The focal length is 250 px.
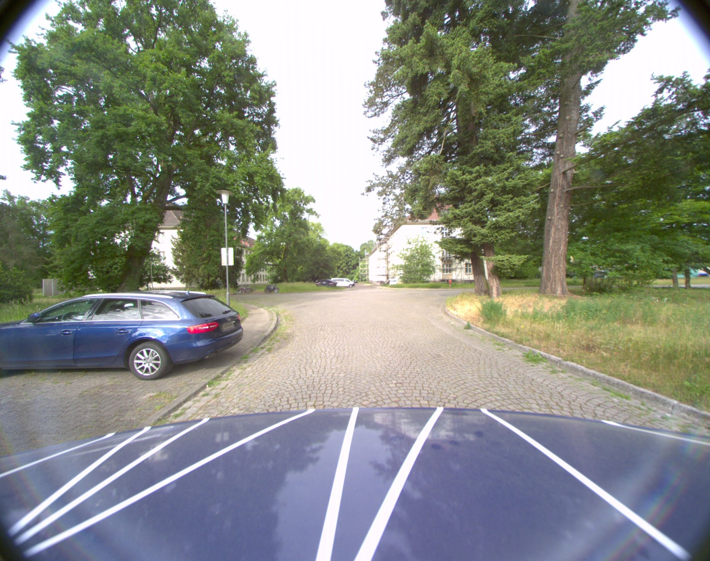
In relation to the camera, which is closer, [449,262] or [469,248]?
[469,248]

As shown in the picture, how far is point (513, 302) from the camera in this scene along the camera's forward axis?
35.4 feet

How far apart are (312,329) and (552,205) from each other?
1202 cm

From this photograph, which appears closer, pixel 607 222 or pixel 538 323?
pixel 538 323

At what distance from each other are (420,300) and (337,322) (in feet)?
34.2

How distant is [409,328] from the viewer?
8554mm

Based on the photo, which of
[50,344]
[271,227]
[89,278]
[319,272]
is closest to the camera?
[50,344]

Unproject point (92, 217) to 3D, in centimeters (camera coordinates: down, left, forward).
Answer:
(-466, 1888, 1781)

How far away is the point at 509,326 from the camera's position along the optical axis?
7037mm

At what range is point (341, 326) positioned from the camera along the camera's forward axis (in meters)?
9.14

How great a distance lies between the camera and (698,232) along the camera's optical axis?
56.6 feet

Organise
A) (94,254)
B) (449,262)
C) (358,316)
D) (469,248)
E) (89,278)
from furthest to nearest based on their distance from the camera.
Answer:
(449,262)
(89,278)
(94,254)
(469,248)
(358,316)

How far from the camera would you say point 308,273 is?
230 ft

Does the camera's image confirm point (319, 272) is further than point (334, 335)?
Yes

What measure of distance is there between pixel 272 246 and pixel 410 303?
41.3m

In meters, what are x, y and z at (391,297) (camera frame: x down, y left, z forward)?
(1.24, -3.02, 21.46)

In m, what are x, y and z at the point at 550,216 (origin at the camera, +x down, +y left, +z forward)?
(-3.08, -8.96, 11.53)

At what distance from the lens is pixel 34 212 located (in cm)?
5670

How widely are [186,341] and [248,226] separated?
25540 millimetres

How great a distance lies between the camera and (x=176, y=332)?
4176 mm

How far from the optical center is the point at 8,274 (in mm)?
16740

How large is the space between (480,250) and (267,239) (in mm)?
49449

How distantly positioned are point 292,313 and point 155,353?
9.15 m
